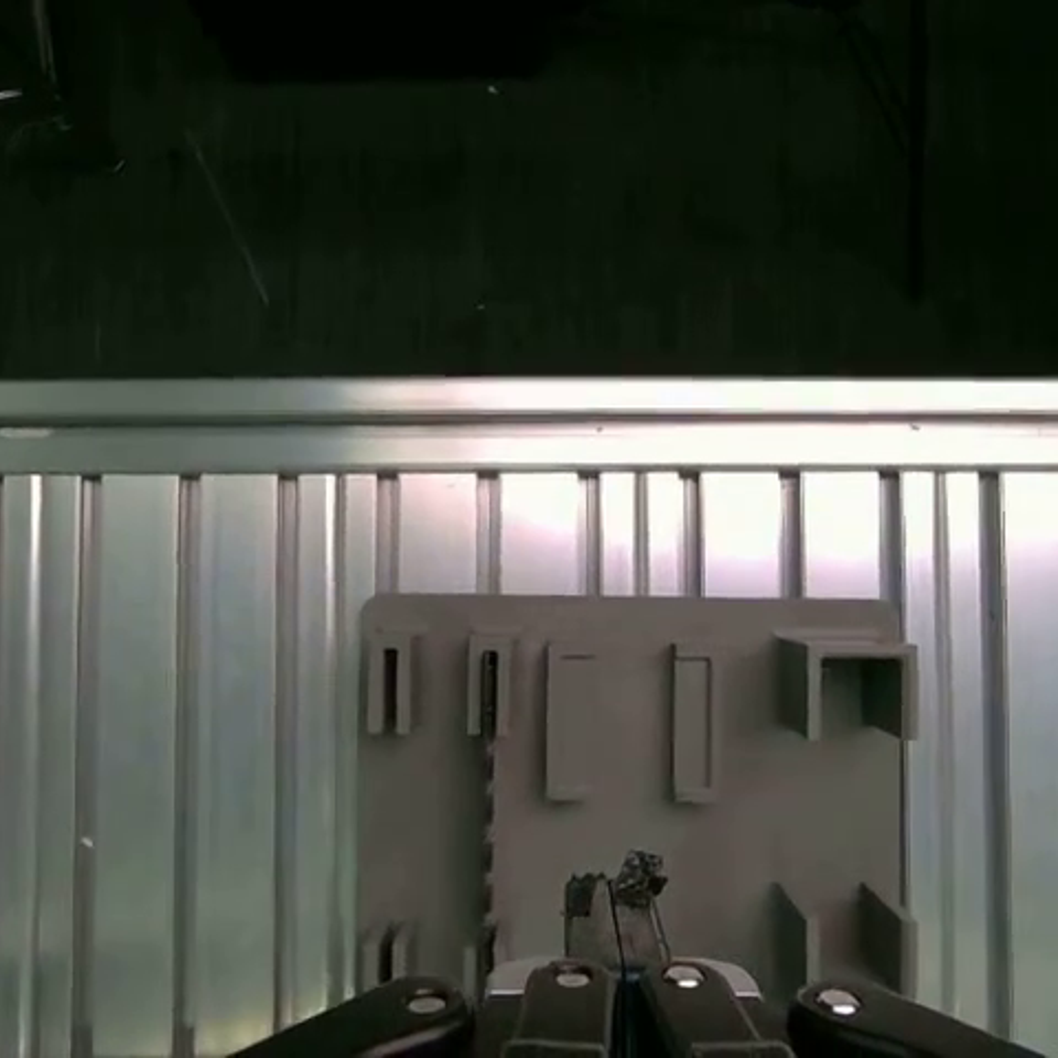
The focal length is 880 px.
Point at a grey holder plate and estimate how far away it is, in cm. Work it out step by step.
Location: (547, 737)
Edges: (359, 792), (899, 799)
Size in the image = √((899 - 359)² + (799 - 792)²) = 540 px
Real size ≈ 20.8 cm
Depth = focal length · real size / size in the image = 880 · 20.8 / 540 = 33.9 cm
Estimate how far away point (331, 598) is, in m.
0.344
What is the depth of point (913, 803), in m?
0.340
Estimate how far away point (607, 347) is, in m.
1.168
